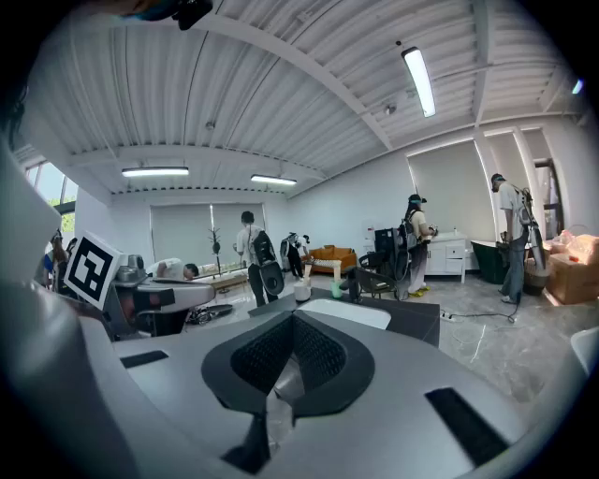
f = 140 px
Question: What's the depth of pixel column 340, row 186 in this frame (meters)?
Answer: 3.51

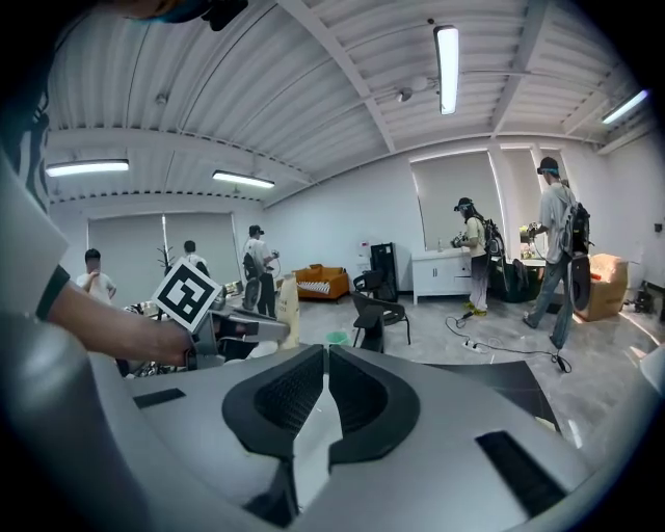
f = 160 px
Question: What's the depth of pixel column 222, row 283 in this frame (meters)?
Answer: 3.36

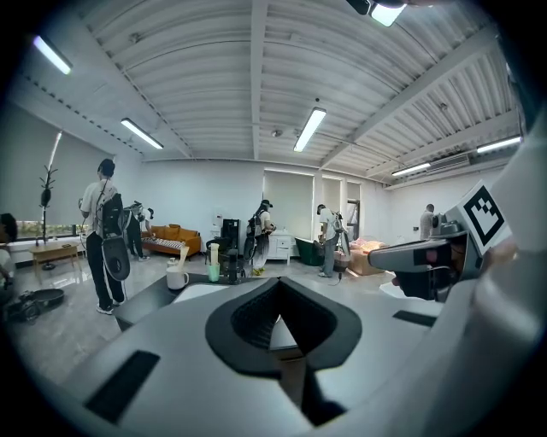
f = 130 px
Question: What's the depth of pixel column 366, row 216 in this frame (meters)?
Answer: 3.82

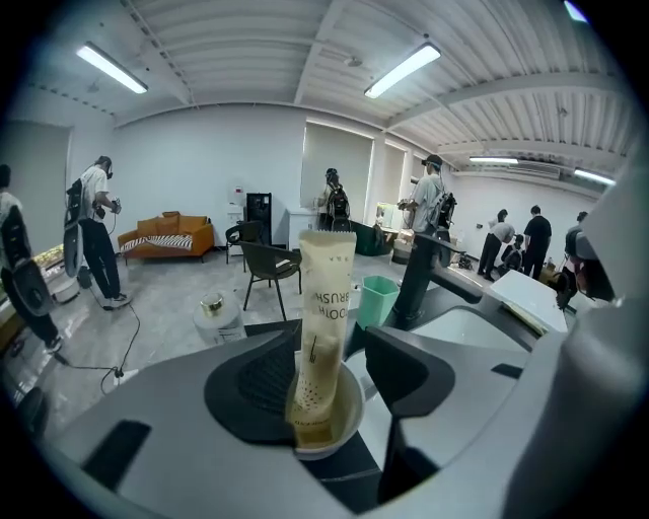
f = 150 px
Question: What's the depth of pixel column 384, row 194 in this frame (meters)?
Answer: 3.34

